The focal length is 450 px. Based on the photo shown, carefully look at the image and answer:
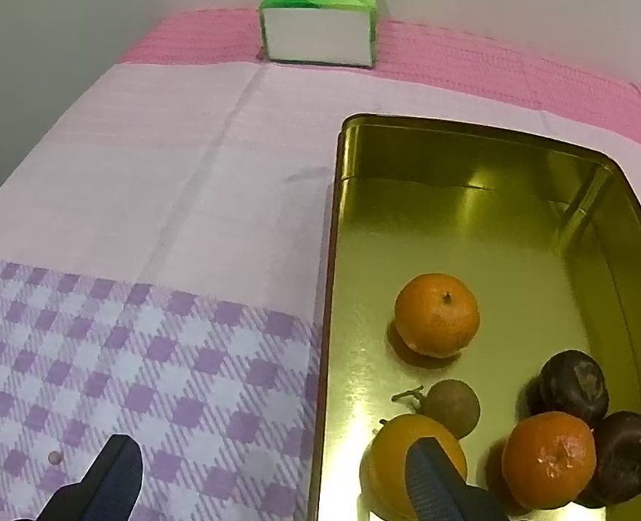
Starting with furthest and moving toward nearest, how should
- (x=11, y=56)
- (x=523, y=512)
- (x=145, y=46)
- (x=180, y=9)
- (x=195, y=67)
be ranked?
(x=11, y=56) > (x=180, y=9) > (x=145, y=46) > (x=195, y=67) > (x=523, y=512)

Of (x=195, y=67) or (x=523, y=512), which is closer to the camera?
(x=523, y=512)

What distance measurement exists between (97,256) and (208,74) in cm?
20.9

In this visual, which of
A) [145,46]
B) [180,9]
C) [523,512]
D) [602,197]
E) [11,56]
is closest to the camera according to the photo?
[523,512]

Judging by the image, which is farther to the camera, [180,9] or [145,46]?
[180,9]

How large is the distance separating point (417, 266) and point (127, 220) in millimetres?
170

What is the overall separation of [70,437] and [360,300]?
15.4cm

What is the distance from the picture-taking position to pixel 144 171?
0.28m

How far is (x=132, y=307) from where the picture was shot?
213 mm

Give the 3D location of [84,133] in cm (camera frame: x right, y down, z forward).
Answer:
(-18.5, -10.9, 31.5)

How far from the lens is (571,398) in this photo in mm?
164

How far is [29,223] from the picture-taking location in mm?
254

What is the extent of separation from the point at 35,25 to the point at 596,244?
0.71 metres

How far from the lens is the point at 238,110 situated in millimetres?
322

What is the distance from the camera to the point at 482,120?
326 millimetres

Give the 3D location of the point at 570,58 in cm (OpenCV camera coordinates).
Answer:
(28.7, -23.7, 41.5)

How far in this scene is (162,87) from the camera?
1.157ft

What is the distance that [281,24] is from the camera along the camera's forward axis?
13.54 inches

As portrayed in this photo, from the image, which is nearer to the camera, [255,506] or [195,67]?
[255,506]

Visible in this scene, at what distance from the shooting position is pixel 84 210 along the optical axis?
10.20 inches

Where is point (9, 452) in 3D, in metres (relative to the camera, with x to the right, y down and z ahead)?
(-0.150, 0.089, 0.163)

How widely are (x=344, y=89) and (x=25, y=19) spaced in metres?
0.51

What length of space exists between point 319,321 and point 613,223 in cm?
19.0
